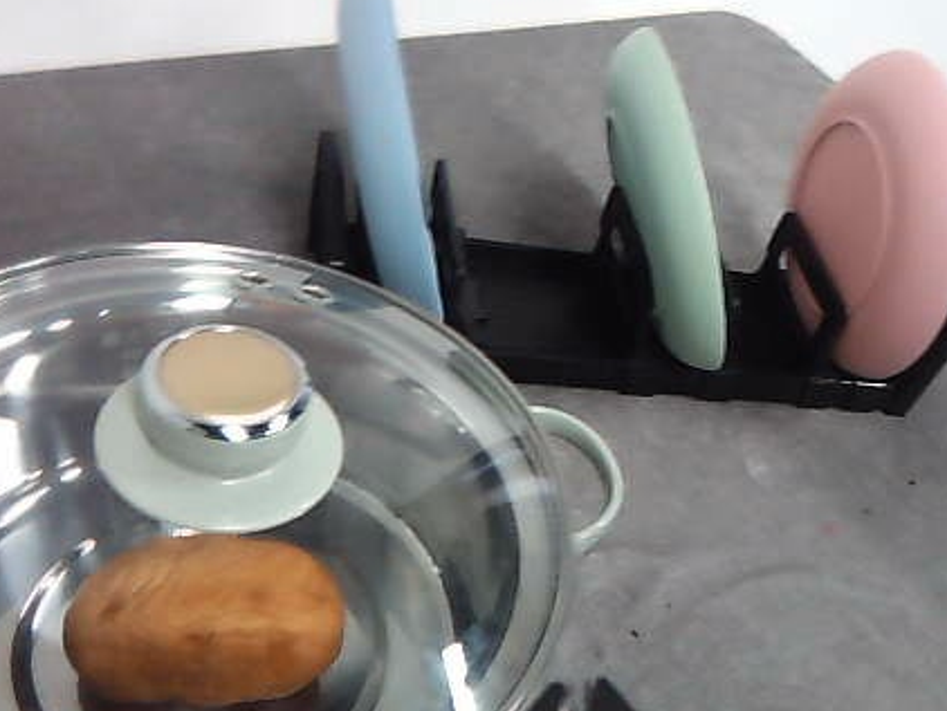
**Question:** Stitching this image onto the left end of a panorama, would the lid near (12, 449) sit nearer the stitch line than the far edge?
**Answer:** No

**Question:** Sorting the image centre and the green plate near (656, 158) by x descending, which comes first, the centre or the object?
**Answer:** The object

